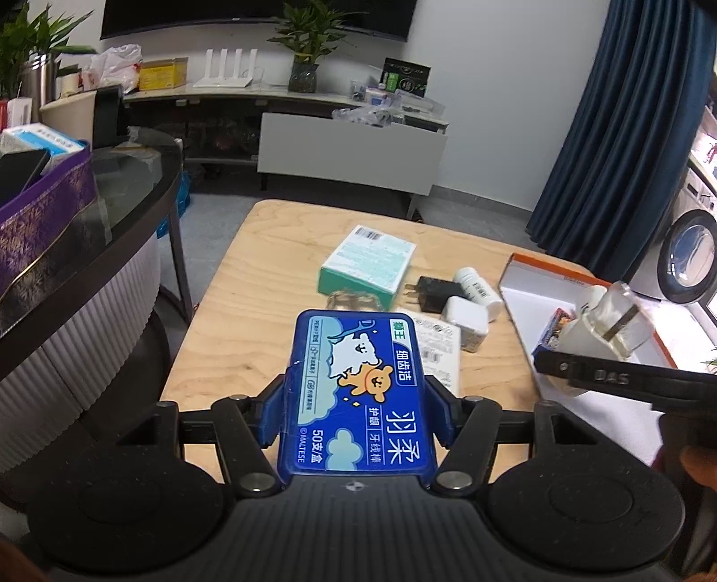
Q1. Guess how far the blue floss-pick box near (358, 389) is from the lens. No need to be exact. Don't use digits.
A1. Thirteen centimetres.

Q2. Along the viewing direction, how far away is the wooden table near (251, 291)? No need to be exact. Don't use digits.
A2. Thirty centimetres.

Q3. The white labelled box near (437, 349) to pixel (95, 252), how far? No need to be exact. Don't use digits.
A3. Thirty centimetres.

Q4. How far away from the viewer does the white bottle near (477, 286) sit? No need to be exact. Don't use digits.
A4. Thirty-three centimetres.

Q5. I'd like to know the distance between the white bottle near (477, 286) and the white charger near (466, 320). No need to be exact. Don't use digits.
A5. Six centimetres.

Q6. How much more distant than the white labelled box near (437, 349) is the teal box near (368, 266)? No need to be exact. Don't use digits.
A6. Six centimetres.

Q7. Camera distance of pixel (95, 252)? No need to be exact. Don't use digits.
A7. Twenty-two centimetres.

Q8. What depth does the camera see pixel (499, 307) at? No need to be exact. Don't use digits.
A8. Thirty-two centimetres.

